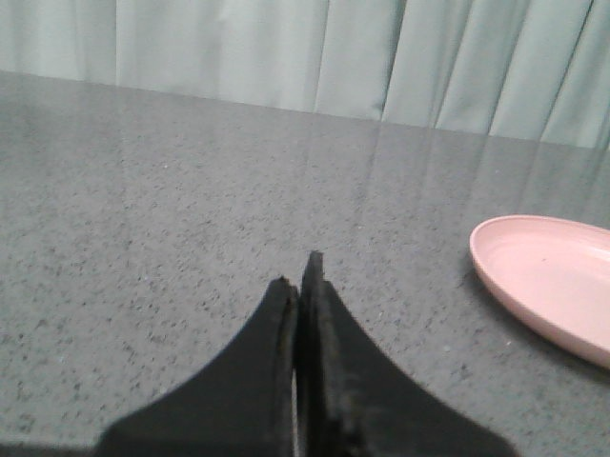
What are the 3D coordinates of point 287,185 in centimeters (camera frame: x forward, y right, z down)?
(48.2, -1.9, -2.3)

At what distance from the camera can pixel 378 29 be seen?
28.84 inches

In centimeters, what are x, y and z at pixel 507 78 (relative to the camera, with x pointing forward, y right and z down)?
(78.6, 33.6, -21.5)

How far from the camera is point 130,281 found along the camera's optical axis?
301 millimetres

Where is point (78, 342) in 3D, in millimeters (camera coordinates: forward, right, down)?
(249, -120, 71)

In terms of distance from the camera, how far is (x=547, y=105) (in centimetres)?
80.2

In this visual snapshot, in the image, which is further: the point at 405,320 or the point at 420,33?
the point at 420,33

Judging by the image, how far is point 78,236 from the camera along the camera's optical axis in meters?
0.341

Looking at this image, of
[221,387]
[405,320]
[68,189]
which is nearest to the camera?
[221,387]

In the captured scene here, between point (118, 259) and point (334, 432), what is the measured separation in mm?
288

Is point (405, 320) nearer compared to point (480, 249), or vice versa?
point (405, 320)

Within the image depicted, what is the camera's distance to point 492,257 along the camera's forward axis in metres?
0.380

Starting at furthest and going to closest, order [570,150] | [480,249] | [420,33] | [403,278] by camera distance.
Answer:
[570,150] → [420,33] → [480,249] → [403,278]

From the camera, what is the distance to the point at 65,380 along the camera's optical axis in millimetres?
226

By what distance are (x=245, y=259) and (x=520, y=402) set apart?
194 millimetres

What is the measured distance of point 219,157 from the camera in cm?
52.9

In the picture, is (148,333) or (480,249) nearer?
(148,333)

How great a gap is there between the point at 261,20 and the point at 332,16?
0.357 ft

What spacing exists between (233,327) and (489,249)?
22.4cm

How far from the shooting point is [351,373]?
0.075 m

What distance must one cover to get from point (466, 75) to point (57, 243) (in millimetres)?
671

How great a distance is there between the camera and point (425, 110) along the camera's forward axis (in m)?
0.796

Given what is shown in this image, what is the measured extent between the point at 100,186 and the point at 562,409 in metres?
0.384
